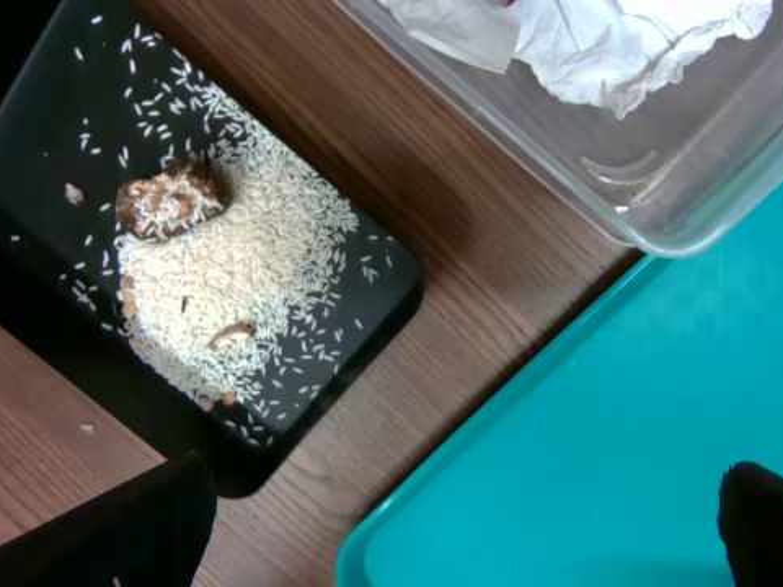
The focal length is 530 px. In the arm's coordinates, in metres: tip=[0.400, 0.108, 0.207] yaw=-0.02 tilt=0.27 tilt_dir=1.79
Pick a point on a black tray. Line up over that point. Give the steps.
Black tray: pixel (44, 114)
Going straight down, the gripper lands at: (491, 282)
Gap right in the image ~ -0.263 m
Gap up in the image ~ 0.093 m
Image right, in the arm's axes = (cos(yaw), sin(yaw)) = (cos(-0.02), sin(-0.02)) = (1.000, -0.020)
Image up, in the arm's axes = (-sin(yaw), cos(yaw)) = (0.020, 1.000)
Move = gap right * image right + gap up * image up = -0.263 * (1.000, -0.020) + 0.093 * (0.020, 1.000) = (-0.261, 0.098) m
Goal = tip + move = (0.400, 0.108) + (-0.261, 0.098) = (0.139, 0.206) m
Length of the move = sqrt((-0.261)**2 + 0.098**2) = 0.279 m
Already lined up (within 0.02 m)? 0.279 >= 0.02, so no
